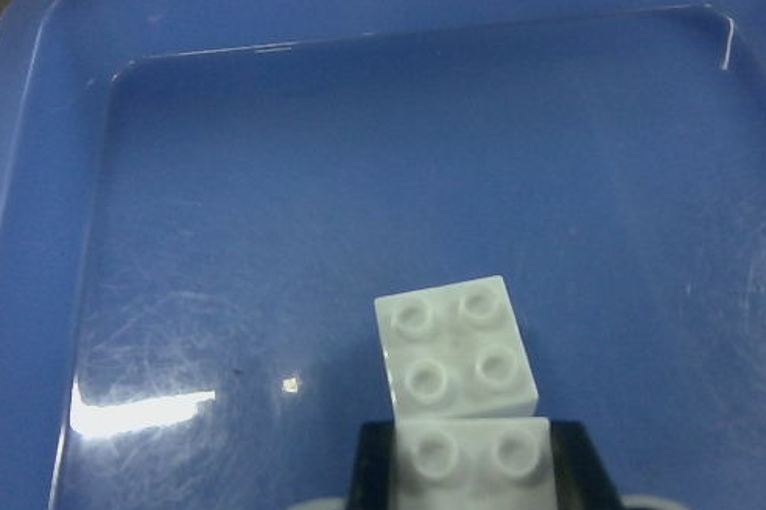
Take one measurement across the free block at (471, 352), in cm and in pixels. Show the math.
Actual size: about 3.2 cm
Endpoints: (386, 369), (523, 343)
Size in the image = sqrt((523 - 386)^2 + (369 - 343)^2) = 139 px
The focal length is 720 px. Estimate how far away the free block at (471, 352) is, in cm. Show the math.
Distance = focal length * actual size / size in the image = 720 * 3.2 / 139 = 16.6 cm
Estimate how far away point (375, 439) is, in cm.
14.7
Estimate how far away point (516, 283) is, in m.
0.198
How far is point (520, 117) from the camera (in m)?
0.233
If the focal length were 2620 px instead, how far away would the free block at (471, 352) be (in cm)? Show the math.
Distance = focal length * actual size / size in the image = 2620 * 3.2 / 139 = 60.3 cm
